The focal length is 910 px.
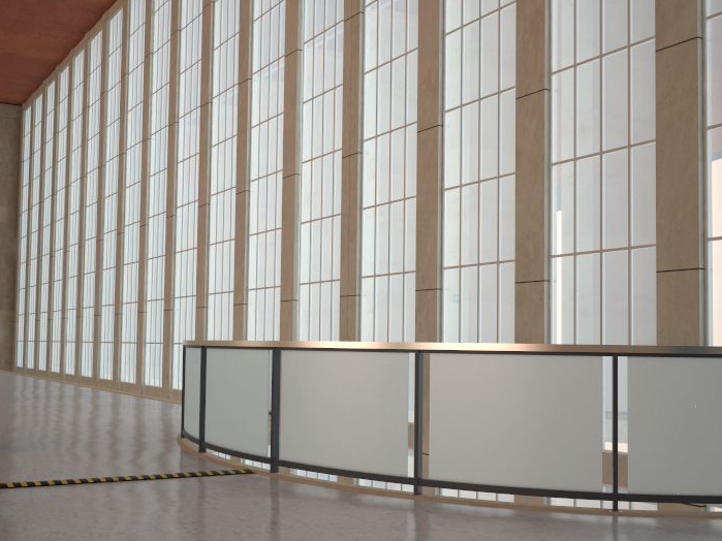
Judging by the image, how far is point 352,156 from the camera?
74.4ft

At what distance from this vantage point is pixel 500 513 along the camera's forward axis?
31.1 ft

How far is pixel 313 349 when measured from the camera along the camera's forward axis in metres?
11.5

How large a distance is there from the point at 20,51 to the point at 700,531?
48021 mm

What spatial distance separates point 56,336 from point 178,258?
761 inches

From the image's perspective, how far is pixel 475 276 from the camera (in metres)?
18.5

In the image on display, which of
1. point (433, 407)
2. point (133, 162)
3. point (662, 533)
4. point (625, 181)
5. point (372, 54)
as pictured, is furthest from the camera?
point (133, 162)

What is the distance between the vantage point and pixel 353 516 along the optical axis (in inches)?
360

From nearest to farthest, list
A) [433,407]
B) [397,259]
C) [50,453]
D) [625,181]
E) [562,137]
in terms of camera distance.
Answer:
[433,407]
[50,453]
[625,181]
[562,137]
[397,259]

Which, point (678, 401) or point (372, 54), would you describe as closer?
point (678, 401)

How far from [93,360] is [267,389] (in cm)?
3216

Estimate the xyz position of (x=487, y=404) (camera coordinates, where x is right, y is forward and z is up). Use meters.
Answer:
(1.40, 10.14, -1.49)

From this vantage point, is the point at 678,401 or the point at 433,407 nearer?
the point at 678,401

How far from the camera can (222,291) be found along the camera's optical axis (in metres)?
29.7

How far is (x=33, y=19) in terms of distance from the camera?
4430 cm

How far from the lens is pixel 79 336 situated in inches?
1762

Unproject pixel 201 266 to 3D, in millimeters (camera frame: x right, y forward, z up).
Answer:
(-5424, 31013, 118)

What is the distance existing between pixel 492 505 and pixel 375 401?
1.86 metres

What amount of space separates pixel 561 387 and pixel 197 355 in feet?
21.9

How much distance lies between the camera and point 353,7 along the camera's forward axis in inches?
907

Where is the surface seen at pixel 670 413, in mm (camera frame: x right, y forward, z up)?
(3256, 9676, -1508)

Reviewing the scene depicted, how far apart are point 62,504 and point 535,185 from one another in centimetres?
1057

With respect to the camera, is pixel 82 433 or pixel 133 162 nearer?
pixel 82 433
